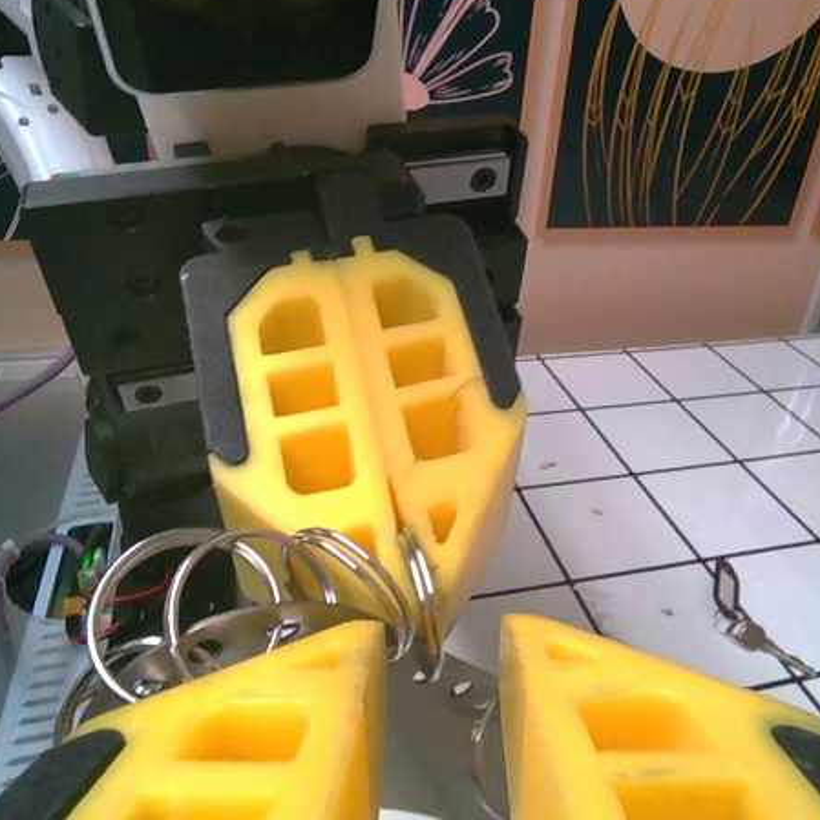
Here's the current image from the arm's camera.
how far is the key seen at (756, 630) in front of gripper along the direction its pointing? About 26.5 cm
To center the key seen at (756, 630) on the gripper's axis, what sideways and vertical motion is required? Right by 20.3 cm and down by 26.1 cm
